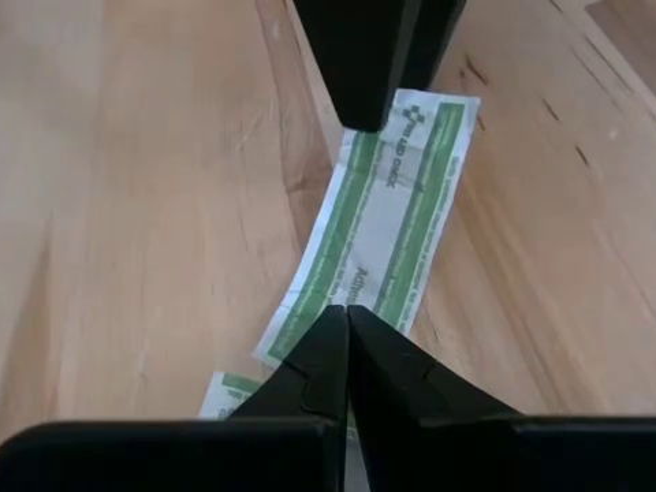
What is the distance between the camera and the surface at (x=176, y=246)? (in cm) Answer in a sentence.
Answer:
That's 12.1 cm.
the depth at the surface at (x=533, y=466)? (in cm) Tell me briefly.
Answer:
Looks like 3.7 cm.
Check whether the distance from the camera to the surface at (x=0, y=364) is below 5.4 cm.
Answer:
no
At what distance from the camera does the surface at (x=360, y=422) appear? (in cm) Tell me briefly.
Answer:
Maybe 9.0 cm.
